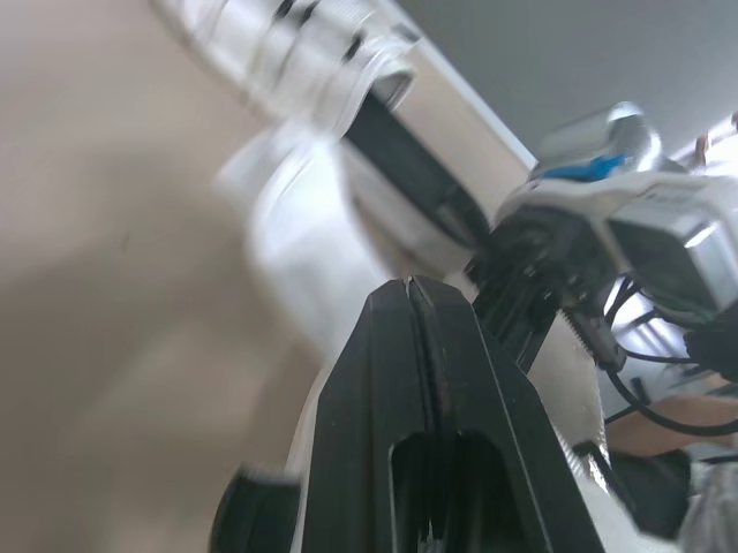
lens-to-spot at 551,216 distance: 8.3 in
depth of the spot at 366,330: 2.9 in
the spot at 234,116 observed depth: 9.8 in
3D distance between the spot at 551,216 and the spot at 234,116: 6.8 in
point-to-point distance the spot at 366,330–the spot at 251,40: 8.7 in
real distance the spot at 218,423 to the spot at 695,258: 6.7 in
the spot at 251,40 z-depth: 9.4 in
